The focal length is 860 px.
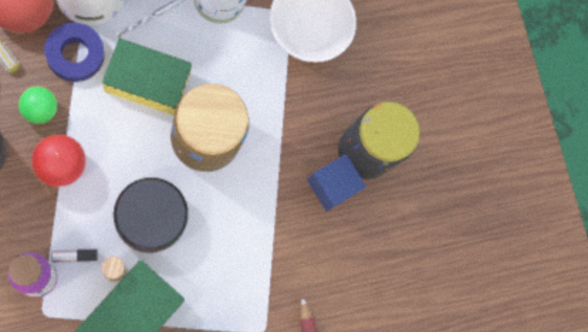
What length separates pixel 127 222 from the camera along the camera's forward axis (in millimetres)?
970

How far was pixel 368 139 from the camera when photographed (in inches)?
37.71

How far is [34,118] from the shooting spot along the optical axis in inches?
38.53

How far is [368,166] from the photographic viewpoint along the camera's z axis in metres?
1.002

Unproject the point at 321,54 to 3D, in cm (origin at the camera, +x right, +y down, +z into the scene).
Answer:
(3.5, -14.0, 107.6)

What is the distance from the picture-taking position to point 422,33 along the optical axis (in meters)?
1.122

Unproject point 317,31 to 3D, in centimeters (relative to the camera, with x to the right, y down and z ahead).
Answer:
(3.0, -17.1, 109.0)

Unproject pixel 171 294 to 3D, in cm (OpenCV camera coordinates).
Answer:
(-13.9, 14.5, 97.2)

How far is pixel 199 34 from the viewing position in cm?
106.5

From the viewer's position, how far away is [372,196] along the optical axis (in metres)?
1.067

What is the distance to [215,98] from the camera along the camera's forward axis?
37.15 inches

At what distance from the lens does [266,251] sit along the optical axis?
3.372 feet
